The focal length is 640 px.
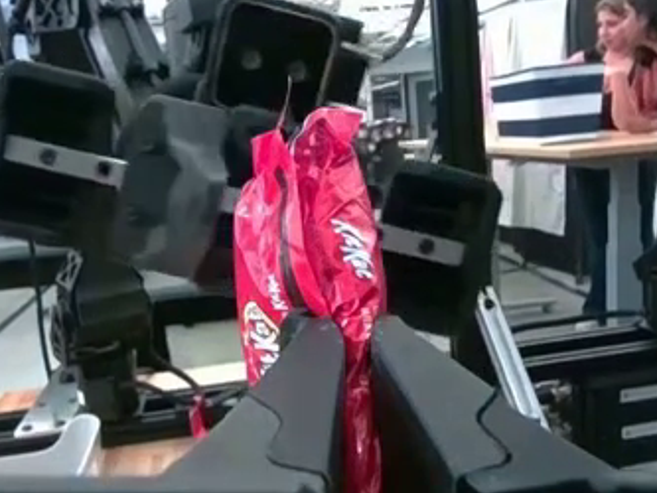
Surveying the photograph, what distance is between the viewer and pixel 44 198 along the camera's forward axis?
22.9 centimetres

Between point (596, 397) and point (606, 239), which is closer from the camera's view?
point (596, 397)

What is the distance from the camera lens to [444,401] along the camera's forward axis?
0.245 ft

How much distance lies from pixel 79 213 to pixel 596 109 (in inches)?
87.55

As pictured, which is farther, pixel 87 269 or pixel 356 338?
pixel 87 269

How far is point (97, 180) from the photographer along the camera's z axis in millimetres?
223

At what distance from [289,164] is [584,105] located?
2277mm

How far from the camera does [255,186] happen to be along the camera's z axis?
0.119 meters

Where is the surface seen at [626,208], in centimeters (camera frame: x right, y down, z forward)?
(104.8, -13.8, 230.5)

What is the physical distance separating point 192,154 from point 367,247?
11.0 centimetres

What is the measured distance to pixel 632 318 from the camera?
0.770 m

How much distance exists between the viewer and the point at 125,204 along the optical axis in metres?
0.213

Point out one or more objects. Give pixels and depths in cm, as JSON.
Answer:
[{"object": "red candy", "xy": [318, 225], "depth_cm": 11.1}, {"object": "desk", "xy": [594, 148], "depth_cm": 191.7}, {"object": "wrapper", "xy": [328, 302], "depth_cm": 10.5}]

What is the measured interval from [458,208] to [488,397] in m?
0.177

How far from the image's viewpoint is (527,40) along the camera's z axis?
137.23 inches

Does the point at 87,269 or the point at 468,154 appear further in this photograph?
the point at 468,154

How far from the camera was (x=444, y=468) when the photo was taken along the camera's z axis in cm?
6.2

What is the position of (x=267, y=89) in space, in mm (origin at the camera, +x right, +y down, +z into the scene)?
(-24, -62, 249)
